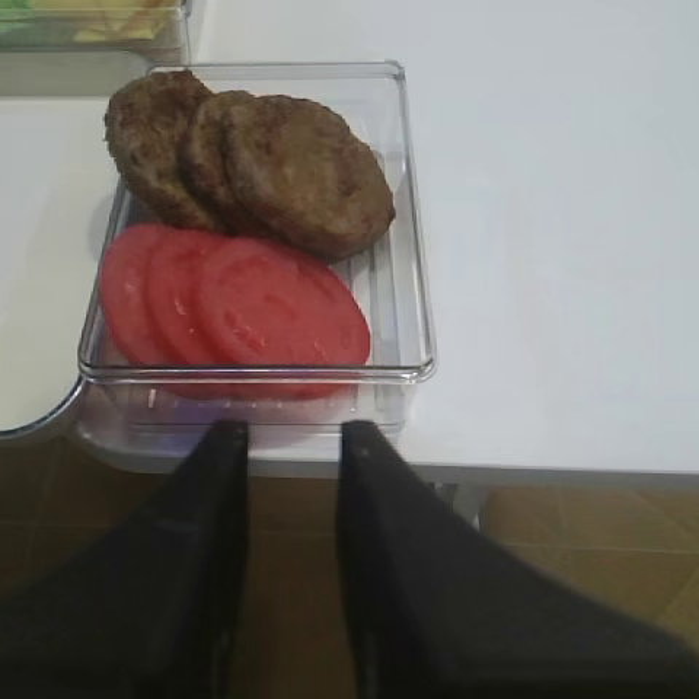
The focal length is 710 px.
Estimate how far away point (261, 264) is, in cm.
31.0
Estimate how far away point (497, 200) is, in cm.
38.0
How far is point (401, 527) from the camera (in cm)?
8.2
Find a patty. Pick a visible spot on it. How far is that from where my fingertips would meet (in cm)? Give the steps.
Where the fingertips would meet: at (294, 524), depth ≈ 11.9 cm
Patty: at (306, 178), depth ≈ 32.1 cm
Forward = object depth − fingertip depth = 32.1 − 11.9 = 20.2 cm
Right of the fingertips ≈ 0.5 cm
Down from the fingertips ≈ -10.0 cm
Straight-line distance = √(forward² + right² + down²) = √(20.2² + 0.5² + (-10.0)²) = 22.5 cm
